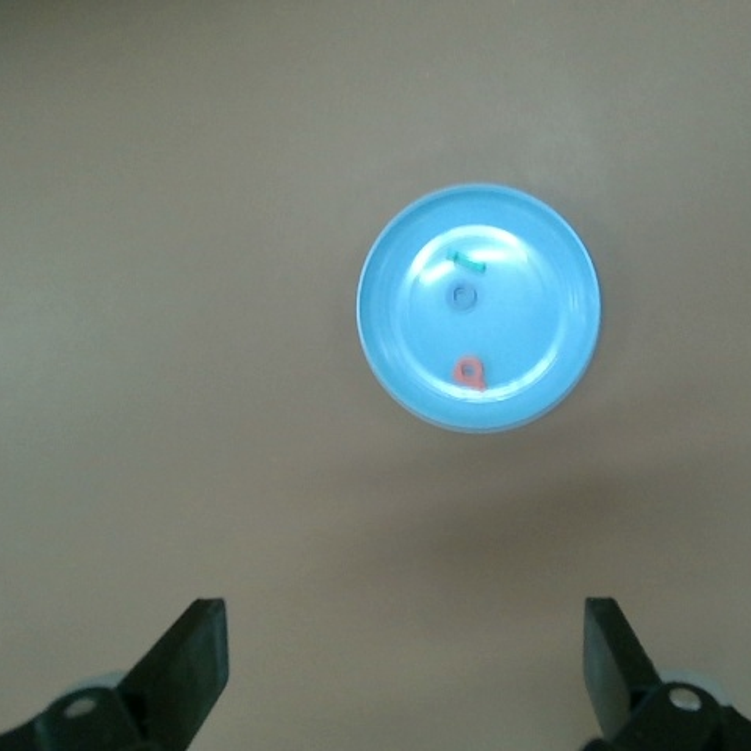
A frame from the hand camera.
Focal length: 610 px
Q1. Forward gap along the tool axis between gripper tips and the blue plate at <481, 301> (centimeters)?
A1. about 35.0 centimeters

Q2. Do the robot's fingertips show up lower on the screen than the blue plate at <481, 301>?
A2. yes

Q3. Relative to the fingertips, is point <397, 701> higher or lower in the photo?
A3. lower

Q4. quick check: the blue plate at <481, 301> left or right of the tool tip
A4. right

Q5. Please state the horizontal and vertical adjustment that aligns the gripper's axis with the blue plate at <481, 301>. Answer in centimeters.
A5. right: 3.9 centimeters and up: 9.9 centimeters

